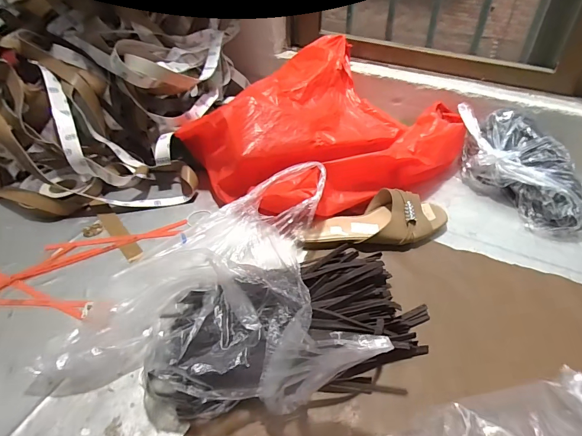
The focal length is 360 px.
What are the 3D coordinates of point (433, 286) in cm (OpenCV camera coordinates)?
(19.4, 9.2, 46.3)

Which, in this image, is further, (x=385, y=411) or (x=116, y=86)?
(x=116, y=86)

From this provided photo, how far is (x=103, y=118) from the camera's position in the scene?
0.644 m

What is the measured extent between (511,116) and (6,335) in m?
0.829

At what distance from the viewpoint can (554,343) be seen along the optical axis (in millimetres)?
383

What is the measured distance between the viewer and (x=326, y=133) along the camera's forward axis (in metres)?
0.625

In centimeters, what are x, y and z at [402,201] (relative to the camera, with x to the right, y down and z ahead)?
(17.3, -2.5, 53.4)

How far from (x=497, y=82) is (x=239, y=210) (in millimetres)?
604

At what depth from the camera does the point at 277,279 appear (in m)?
0.405

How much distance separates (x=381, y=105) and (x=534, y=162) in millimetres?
347

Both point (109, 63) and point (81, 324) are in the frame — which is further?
point (109, 63)

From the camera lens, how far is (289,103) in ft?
2.105

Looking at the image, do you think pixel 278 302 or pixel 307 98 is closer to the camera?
pixel 278 302

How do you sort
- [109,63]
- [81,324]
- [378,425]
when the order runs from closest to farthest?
1. [378,425]
2. [81,324]
3. [109,63]

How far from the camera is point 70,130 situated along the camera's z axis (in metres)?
0.603

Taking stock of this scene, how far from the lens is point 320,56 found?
2.323ft

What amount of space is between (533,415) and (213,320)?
1.019 feet

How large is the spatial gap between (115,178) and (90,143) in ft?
0.400

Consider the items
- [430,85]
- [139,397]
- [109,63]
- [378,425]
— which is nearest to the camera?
[378,425]

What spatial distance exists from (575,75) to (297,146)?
0.546 meters

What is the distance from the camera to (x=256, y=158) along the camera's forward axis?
1.885ft

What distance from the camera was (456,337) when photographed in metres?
0.402

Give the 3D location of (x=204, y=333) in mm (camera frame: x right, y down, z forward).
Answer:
(-81, 110, 349)
